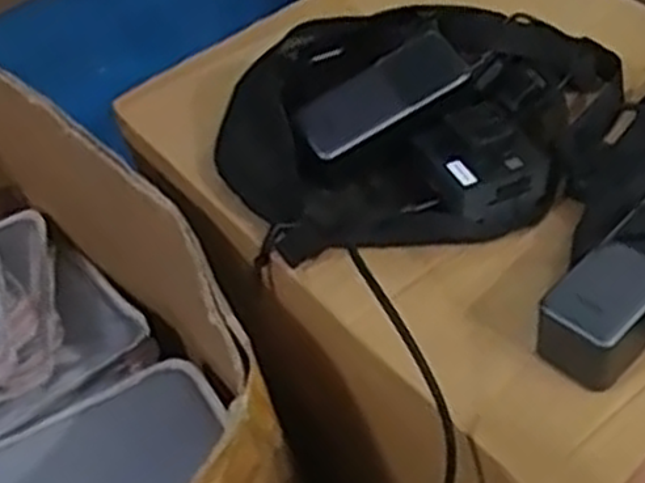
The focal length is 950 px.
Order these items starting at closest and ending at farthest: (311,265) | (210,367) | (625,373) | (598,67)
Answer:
(625,373), (311,265), (598,67), (210,367)

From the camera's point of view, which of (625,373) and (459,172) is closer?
(625,373)

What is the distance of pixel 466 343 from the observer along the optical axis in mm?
599

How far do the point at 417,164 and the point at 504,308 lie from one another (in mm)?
139

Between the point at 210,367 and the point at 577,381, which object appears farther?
the point at 210,367

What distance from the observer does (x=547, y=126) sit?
0.681 m

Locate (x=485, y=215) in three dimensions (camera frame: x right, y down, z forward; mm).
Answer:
(114, -18, 653)

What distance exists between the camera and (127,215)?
42.91 inches

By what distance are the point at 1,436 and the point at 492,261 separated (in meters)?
0.482

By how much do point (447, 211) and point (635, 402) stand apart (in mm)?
180

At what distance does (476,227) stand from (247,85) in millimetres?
198

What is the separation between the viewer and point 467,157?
2.087 ft

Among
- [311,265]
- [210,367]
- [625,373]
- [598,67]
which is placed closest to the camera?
[625,373]

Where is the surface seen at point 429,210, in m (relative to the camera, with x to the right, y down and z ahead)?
(0.073, -0.022, 0.644)

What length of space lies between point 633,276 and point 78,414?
0.538 m

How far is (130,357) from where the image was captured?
921mm

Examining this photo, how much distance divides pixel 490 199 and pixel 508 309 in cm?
8.0

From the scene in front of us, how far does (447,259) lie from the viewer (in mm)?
656

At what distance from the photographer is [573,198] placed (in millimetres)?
676

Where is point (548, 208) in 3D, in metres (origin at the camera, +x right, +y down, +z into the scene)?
(0.163, -0.024, 0.670)

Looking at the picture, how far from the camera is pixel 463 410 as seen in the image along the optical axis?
563 millimetres

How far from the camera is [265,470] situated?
0.624m
